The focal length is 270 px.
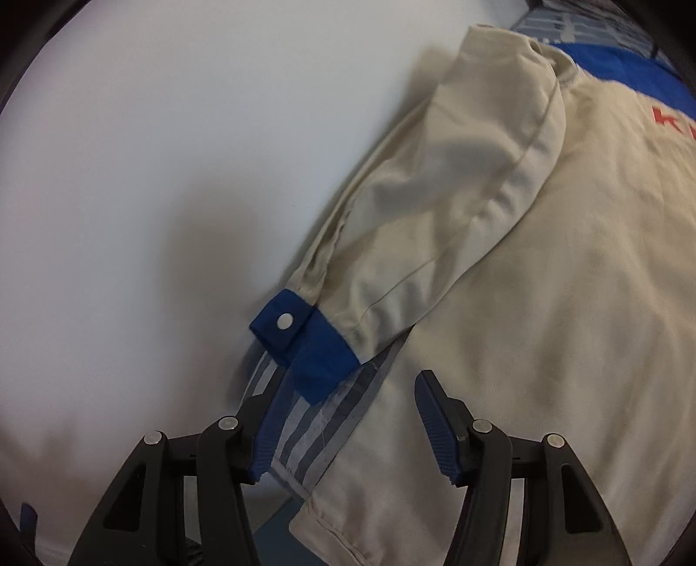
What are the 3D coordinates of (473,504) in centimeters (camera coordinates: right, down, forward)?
(3.0, 4.9, 4.6)

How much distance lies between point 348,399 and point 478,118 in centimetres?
24.0

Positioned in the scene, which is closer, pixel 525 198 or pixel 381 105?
pixel 525 198

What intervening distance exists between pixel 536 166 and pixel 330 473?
0.254 m

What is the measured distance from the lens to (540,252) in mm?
146

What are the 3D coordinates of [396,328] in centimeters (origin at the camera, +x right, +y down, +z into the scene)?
(3.1, 1.7, 17.4)

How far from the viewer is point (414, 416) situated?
0.472 feet

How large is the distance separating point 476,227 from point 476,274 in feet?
0.106

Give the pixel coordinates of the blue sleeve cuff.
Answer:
(304, 343)

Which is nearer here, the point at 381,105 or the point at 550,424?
the point at 550,424

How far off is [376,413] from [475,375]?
64 mm

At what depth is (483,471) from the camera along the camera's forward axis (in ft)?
0.182

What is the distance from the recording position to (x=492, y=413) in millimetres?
128

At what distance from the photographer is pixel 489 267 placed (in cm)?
16.6

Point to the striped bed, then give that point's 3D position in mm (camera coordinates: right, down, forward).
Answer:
(312, 430), at (-24, 86, 164)

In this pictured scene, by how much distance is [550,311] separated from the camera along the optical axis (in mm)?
134

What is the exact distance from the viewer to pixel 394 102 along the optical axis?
0.678 feet

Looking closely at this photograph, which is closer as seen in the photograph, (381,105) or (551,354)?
(551,354)

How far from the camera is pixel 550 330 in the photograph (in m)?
0.132
